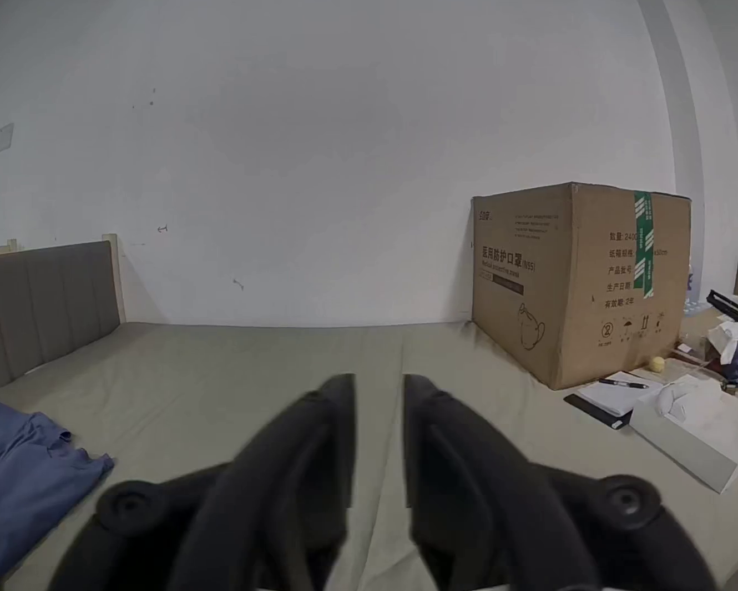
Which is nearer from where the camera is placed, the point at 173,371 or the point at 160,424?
the point at 160,424

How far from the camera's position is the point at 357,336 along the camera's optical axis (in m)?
1.09

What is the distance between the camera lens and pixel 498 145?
1.10m

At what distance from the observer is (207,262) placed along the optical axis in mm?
1123

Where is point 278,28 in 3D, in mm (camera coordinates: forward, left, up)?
(913, 377, 1046)

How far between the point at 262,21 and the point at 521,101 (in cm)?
115.1

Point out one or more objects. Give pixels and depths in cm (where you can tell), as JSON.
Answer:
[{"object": "white box", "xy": [702, 431]}, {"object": "pen", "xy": [635, 385], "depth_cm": 57.4}, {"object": "shirt", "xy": [10, 478]}]

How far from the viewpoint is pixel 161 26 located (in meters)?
0.84

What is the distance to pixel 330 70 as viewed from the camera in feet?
3.22

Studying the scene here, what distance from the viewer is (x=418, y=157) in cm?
109.3

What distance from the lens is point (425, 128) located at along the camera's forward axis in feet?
3.50

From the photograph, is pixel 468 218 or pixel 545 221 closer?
pixel 545 221

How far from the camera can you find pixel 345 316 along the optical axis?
1213mm

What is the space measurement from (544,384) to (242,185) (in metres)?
1.17

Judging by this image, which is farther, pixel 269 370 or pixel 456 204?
pixel 456 204

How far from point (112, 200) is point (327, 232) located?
0.97 meters

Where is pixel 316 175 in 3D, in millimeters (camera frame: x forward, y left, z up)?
(1081, 196, 433)

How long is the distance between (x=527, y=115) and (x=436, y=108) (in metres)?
0.42
